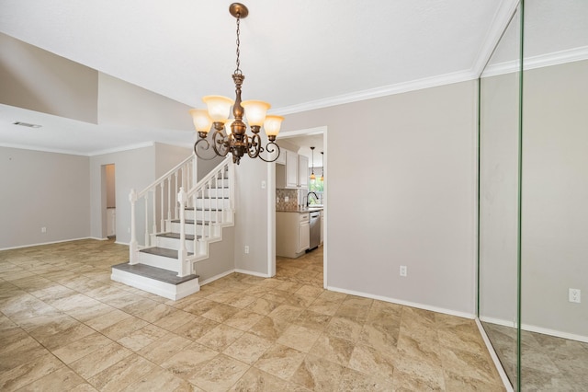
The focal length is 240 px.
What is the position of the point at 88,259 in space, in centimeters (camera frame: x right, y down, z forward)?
(-389, 121, 447)

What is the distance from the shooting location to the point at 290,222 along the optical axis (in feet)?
15.1

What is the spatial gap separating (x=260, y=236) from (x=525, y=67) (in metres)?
3.23

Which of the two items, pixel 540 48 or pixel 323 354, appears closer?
pixel 540 48

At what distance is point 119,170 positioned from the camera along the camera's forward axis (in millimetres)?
5883

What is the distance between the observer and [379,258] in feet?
9.18

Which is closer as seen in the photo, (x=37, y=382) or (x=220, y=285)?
(x=37, y=382)

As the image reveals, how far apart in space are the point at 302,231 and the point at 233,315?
2515 mm

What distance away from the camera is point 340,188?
3018 mm

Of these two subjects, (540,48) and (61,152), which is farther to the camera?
(61,152)

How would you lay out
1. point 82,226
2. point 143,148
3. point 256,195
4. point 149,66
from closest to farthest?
1. point 149,66
2. point 256,195
3. point 143,148
4. point 82,226

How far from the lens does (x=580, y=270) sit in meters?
1.23

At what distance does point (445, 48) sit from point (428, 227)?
5.58 feet

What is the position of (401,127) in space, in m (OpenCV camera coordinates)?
(1.21, -0.78, 2.68)

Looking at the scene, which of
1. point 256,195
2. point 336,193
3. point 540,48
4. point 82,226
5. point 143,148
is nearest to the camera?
point 540,48

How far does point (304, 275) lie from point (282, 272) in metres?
0.37

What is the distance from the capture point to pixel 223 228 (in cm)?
363

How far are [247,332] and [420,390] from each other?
1.37 meters

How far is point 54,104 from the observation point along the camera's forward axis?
3297 mm

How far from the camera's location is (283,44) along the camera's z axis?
1993 millimetres

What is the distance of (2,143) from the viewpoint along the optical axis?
506 cm

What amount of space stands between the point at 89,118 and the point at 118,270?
7.72ft

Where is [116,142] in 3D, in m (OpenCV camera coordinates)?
(-3.95, -1.19, 5.24)
